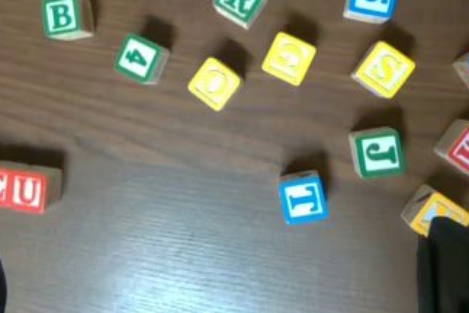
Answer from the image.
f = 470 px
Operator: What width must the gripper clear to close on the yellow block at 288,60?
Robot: 2.9 centimetres
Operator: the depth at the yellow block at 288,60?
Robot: 34.0 centimetres
